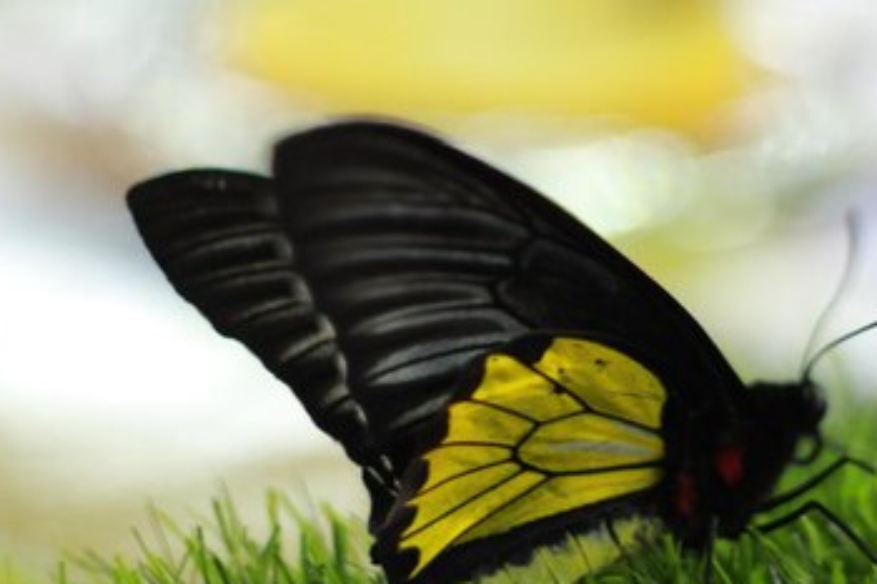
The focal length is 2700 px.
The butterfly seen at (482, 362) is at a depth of 27.3 centimetres.
